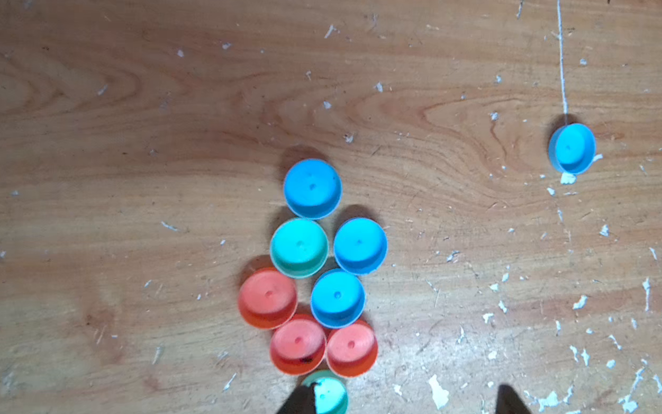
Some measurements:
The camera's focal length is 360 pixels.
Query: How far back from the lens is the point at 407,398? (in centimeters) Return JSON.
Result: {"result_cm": 19.5}
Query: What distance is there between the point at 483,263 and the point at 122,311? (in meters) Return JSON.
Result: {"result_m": 0.176}
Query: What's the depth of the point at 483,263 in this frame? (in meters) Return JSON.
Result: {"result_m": 0.188}
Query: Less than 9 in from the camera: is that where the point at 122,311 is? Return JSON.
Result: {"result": true}
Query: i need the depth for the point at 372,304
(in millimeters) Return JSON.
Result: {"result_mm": 187}
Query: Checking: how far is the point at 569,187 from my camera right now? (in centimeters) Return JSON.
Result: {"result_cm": 18.7}
